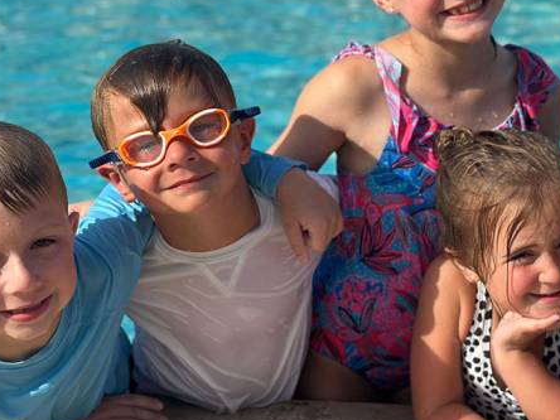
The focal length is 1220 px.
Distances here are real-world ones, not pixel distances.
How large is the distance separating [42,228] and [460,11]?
4.11 ft

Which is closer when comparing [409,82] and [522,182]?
[522,182]

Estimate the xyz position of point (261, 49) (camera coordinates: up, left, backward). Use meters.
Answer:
(1.14, 0.13, -8.72)

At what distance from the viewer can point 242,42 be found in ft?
29.2

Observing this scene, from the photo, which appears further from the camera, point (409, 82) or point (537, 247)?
point (409, 82)

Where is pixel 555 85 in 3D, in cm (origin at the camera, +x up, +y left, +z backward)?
(35, -77, -339)

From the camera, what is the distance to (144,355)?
3.16 m

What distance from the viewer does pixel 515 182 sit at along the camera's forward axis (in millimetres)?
2659

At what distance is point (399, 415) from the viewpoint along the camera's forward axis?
3075 millimetres

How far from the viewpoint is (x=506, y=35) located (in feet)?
30.3

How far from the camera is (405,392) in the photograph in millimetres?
3331

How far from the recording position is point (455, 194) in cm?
277

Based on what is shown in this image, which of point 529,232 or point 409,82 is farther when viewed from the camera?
point 409,82

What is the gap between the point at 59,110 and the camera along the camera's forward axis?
287 inches

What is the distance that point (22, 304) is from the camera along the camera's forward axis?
2.49 meters

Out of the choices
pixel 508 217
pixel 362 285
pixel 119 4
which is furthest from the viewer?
pixel 119 4

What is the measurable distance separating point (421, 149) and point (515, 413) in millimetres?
752

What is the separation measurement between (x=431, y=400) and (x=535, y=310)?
35 centimetres

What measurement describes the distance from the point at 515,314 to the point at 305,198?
1.85 feet

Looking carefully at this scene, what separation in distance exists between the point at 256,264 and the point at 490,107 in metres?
0.83

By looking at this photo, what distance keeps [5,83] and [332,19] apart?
9.76 ft

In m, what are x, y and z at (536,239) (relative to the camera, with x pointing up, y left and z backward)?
(-0.06, -0.56, -2.66)

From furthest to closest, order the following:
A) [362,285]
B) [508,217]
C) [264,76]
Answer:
1. [264,76]
2. [362,285]
3. [508,217]
